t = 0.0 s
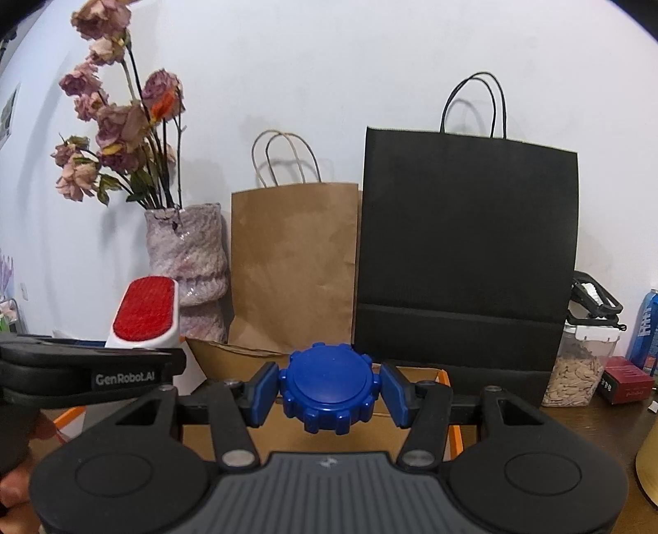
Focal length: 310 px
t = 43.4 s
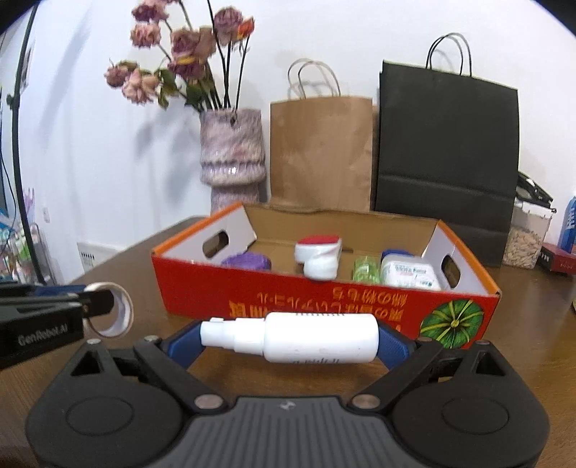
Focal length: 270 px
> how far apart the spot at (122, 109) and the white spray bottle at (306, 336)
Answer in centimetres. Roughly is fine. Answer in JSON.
{"result_cm": 89}
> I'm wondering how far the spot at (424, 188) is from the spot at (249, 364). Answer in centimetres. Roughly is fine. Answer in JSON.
{"result_cm": 37}
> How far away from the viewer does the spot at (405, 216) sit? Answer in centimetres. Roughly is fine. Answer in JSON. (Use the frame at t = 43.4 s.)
{"result_cm": 38}
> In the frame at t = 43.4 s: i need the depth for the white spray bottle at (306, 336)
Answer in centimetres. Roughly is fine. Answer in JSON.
{"result_cm": 12}
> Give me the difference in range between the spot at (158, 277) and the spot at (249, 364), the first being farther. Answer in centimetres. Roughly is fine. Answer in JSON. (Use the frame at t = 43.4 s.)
{"result_cm": 4}
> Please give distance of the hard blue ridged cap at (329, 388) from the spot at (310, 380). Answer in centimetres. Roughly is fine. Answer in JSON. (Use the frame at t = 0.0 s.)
{"result_cm": 1}
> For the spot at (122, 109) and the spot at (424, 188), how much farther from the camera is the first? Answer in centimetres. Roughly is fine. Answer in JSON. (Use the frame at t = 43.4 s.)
{"result_cm": 23}
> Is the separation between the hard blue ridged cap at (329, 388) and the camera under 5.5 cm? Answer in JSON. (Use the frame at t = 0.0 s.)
{"result": false}
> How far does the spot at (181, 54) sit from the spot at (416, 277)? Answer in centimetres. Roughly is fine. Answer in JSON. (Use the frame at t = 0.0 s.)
{"result_cm": 63}
